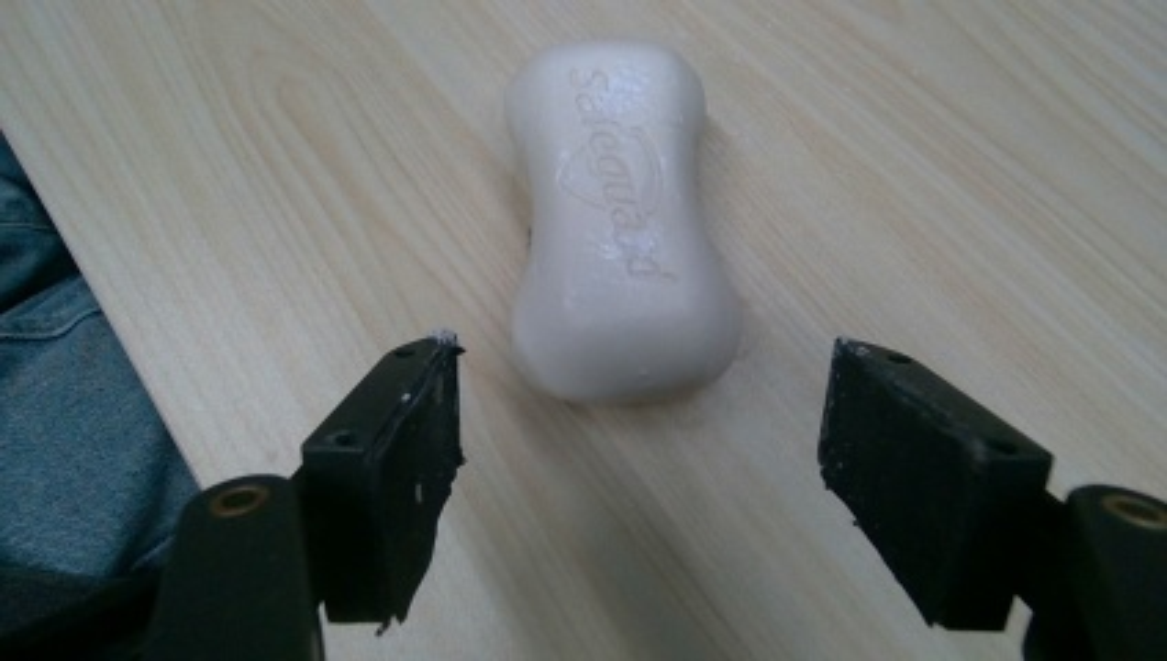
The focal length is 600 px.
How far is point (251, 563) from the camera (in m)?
0.055
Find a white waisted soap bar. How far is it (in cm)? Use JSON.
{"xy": [626, 323], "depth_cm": 12.4}
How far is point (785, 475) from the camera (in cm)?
14.6
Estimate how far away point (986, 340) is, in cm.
15.8
